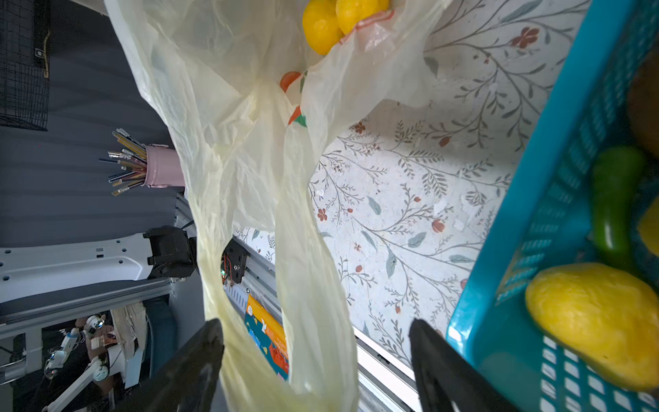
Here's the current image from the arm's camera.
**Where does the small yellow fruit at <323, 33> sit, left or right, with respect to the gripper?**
right

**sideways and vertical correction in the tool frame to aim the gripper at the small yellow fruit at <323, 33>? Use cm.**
right: 1.1 cm, then up: 12.7 cm

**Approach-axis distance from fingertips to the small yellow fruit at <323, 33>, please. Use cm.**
roughly 24.4 cm

